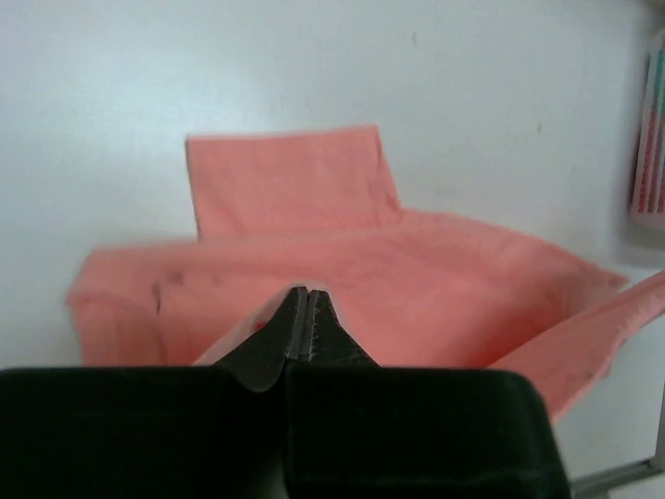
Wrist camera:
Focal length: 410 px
Quick one: depth of the surface at (171,40)? Give it in centimeters. Return JSON. -> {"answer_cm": 30.6}
please estimate depth for the surface at (270,162)
Give it in centimeters. Return JSON. -> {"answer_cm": 34.8}
Which has the larger depth value, the surface at (592,456) or the surface at (74,89)? Return JSON. -> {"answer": "surface at (592,456)"}
How far does the surface at (270,162) sit from the surface at (306,116)? Give it in centimeters. Return JSON. -> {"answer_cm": 5.3}
Identify the one closer to the camera: the surface at (392,102) or the surface at (585,188). Return JSON. -> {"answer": "surface at (392,102)"}
how far between the surface at (392,102) and the surface at (171,40)
Give it in centimeters. Return JSON. -> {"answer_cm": 20.2}
Depth to the surface at (306,116), please. Give it in centimeters. Return JSON. -> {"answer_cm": 35.7}
